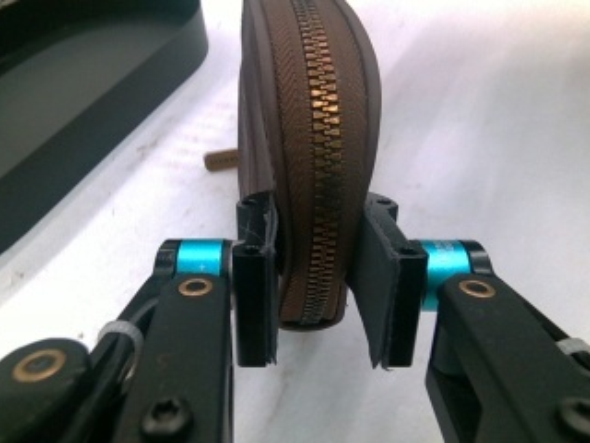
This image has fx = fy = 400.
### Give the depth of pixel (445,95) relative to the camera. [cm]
23.9 cm

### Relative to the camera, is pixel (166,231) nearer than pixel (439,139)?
Yes

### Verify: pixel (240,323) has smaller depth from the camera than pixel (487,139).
Yes

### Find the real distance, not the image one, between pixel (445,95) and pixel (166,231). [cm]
17.7 cm

